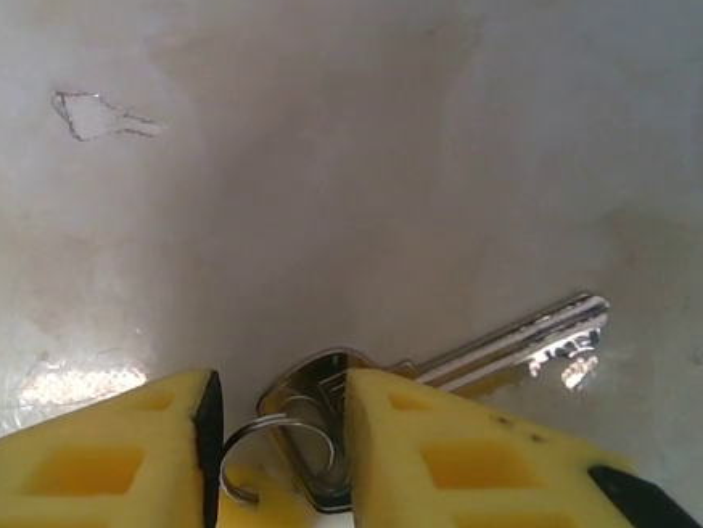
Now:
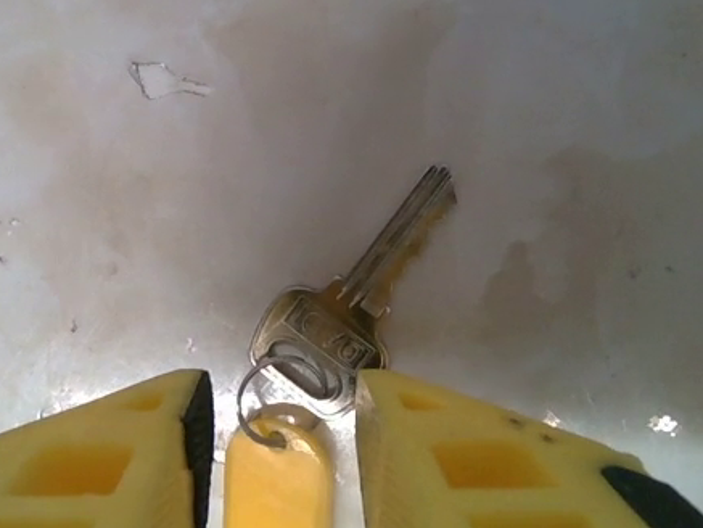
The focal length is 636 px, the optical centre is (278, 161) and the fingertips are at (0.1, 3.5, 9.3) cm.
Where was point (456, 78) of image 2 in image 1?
[481, 115]
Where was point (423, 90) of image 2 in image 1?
[439, 131]
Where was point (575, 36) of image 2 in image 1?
[635, 63]
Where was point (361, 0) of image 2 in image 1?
[357, 14]
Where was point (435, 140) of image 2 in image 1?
[453, 192]
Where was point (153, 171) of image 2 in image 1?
[90, 232]
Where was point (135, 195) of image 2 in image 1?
[68, 262]
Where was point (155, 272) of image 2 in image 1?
[97, 358]
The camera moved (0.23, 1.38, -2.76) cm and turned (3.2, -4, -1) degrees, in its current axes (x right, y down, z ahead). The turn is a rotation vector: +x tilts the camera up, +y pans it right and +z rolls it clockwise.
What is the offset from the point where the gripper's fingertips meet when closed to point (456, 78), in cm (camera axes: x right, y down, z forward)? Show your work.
Same point in image 1: (481, 115)
Lens distortion: small
Corrected for the turn = (481, 115) rotated by (-3.2, 4, 1) degrees = (531, 154)
Shift in y = 154 − 78 = 76 px
Pixels from centre = 154 − 161 = -7 px
Depth = (focal length × move down − pixels from centre × move ahead) ÷ shift = (636 × 1.38 − (-7) × (-2.76)) ÷ 76 = (877.68 − 19.32) ÷ 76 = 858.36 ÷ 76 = 11.3 cm
Right of the camera = (x − centre x) × depth ÷ focal length = (456 − 278) × 11.3 ÷ 636 = 3.2 cm
Down from the camera = (y − centre y) × depth ÷ focal length = (78 − 161) × 11.3 ÷ 636 = -1.5 cm
From the fingertips = (right, down, depth) − fingertips = (3.2, -1.5, 11.3) − (0.1, 3.5, 9.3) = (3.1, -5.0, 2.0) cm
Between the fingers? no
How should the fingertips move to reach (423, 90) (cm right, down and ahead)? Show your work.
Same point in image 1: (439, 131)
Lens distortion: small
Corrected for the turn = (439, 131) rotated by (-3.2, 4, 1) degrees = (487, 170)
Shift in y = 170 − 90 = 80 px
Pixels from centre = 170 − 161 = 9 px
Depth = (focal length × move down − pixels from centre × move ahead) ÷ shift = (636 × 1.38 − 9 × (-2.76)) ÷ 80 = (877.68 − (-24.84)) ÷ 80 = 902.52 ÷ 80 = 11.3 cm
Right of the camera = (x − centre x) × depth ÷ focal length = (423 − 278) × 11.3 ÷ 636 = 2.6 cm
Down from the camera = (y − centre y) × depth ÷ focal length = (90 − 161) × 11.3 ÷ 636 = -1.3 cm
From the fingertips = (right, down, depth) − fingertips = (2.6, -1.3, 11.3) − (0.1, 3.5, 9.3) = (2.5, -4.8, 2.0) cm
Between the fingers? no
